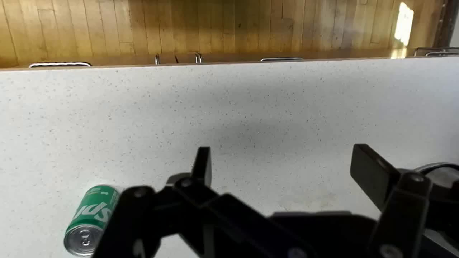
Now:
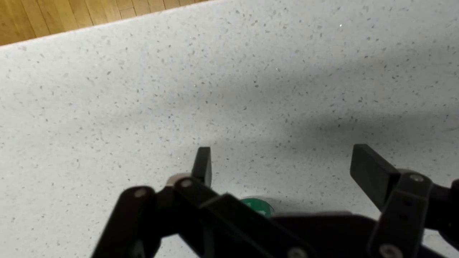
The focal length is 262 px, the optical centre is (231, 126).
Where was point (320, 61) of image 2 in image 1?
[149, 110]
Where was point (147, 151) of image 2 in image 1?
[32, 151]
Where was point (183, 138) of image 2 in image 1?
[59, 144]
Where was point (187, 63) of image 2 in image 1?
[65, 101]
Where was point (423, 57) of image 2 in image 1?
[206, 114]
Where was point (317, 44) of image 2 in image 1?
[147, 101]
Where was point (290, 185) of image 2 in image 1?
[130, 179]
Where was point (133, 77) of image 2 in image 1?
[27, 104]
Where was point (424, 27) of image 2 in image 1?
[205, 100]
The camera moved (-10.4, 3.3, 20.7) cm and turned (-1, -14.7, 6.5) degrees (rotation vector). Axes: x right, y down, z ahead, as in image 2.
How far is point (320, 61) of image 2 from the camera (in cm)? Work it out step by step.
Same point in image 1: (149, 110)
Lens distortion: small
With the camera's turn undone = (149, 110) rotated by (1, 14.7, -6.5) degrees = (217, 111)
Parallax in x = 217 - 320 = -103 px
Pixels from centre = 217 - 231 = -14 px
Depth = (focal length * move right - pixels from centre * move ahead) / parallax = (262 * (-10.4) - (-14) * 20.7) / (-103) = (-2724.8 - (-289.8)) / (-103) = -2435 / (-103) = 23.6 cm
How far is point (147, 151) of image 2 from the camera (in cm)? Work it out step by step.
Same point in image 1: (32, 151)
Lens distortion: small
With the camera's turn undone = (32, 151) rotated by (1, 14.7, -6.5) degrees = (126, 159)
Parallax in x = 126 - 147 = -21 px
Pixels from centre = 126 - 231 = -105 px
Depth = (focal length * move right - pixels from centre * move ahead) / parallax = (262 * (-10.4) - (-105) * 20.7) / (-21) = (-2724.8 - (-2173.5)) / (-21) = -551.3 / (-21) = 26.3 cm
